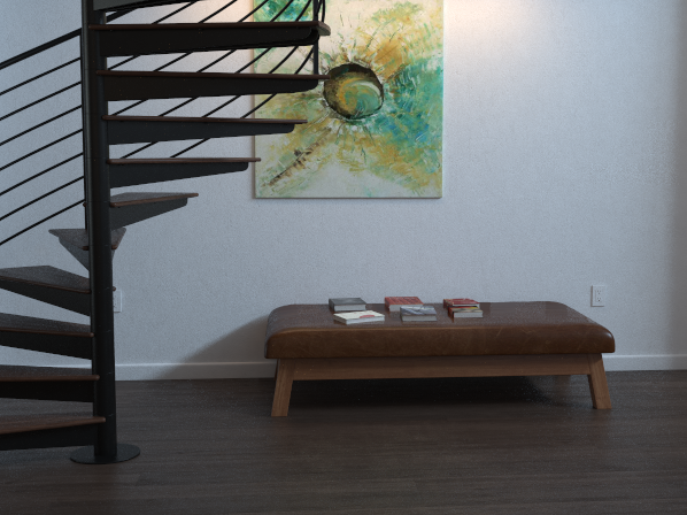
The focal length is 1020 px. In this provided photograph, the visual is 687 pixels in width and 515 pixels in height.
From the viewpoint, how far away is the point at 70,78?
230 inches

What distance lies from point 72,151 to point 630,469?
139 inches

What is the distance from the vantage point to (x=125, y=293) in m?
5.98

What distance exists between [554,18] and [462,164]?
3.32ft

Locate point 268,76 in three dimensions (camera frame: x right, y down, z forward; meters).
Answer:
(-0.33, -0.79, 4.45)

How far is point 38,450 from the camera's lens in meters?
4.65

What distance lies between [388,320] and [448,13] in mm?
1866

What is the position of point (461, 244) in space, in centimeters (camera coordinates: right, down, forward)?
(70, -8, 604)

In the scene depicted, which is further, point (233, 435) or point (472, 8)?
point (472, 8)

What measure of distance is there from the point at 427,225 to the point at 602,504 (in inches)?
98.1

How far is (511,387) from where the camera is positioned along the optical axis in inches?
226

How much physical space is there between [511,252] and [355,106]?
4.17 ft

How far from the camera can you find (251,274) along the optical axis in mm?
6002

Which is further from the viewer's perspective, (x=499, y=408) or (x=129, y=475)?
(x=499, y=408)

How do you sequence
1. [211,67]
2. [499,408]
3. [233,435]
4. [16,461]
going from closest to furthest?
[16,461] < [233,435] < [499,408] < [211,67]

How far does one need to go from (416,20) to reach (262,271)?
1714 mm

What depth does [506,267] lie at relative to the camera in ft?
19.9

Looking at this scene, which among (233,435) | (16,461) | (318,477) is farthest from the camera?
(233,435)

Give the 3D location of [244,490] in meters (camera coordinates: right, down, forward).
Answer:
(-0.39, 0.92, 4.08)

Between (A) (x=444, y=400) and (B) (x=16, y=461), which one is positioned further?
(A) (x=444, y=400)

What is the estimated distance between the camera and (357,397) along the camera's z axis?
5.56 meters

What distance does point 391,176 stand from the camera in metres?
5.97

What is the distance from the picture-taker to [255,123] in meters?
4.79
